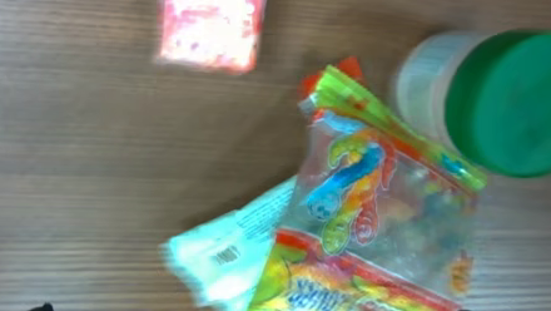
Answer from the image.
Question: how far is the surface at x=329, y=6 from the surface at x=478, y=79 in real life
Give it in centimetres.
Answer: Approx. 9.5 cm.

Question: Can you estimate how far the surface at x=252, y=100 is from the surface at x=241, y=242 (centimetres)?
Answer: Approx. 8.8 cm.

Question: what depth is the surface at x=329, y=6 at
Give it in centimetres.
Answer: Approx. 24.2 cm.

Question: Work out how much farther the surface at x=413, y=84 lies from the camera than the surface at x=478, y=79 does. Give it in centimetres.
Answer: Approx. 5.2 cm.

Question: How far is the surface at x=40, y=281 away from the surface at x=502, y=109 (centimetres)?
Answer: Approx. 29.2 cm.

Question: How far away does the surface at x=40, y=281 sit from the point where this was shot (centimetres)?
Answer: Approx. 26.3 cm.

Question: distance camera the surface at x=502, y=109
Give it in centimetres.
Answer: Approx. 18.6 cm.

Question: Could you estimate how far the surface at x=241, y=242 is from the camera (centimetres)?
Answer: Approx. 25.3 cm.

